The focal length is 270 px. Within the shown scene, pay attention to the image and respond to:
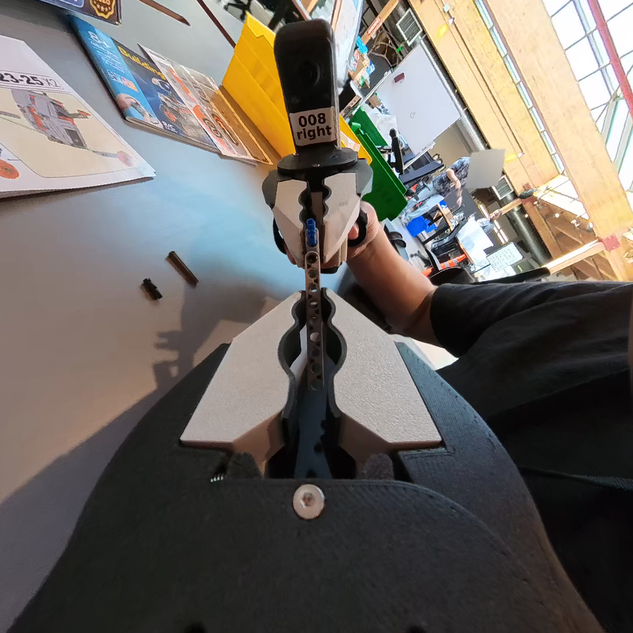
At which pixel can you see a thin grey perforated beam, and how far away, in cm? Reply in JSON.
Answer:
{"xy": [315, 329], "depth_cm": 13.0}

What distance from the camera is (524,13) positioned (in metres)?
4.300

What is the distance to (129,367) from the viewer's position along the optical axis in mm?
160

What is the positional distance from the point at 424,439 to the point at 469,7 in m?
7.936

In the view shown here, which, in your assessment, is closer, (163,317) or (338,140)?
(163,317)

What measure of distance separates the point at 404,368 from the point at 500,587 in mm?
51

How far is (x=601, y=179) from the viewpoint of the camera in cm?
487.1

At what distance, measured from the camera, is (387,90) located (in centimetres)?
317.1

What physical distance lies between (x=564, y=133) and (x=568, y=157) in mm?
421

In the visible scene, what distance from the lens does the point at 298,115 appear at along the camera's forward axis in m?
0.229

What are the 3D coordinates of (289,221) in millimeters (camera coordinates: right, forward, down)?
(-18, 177, -64)

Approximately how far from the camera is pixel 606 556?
0.544ft

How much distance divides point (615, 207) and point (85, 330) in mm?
7754

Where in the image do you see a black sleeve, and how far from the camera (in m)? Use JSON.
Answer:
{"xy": [531, 343], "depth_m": 0.286}

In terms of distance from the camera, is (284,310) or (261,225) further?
(261,225)

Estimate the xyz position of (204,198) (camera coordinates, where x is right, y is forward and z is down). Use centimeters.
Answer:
(-12.0, 28.6, -12.7)

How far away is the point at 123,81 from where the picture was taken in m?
0.271

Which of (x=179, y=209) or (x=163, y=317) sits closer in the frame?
(x=163, y=317)

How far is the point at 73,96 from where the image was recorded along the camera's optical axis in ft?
0.730
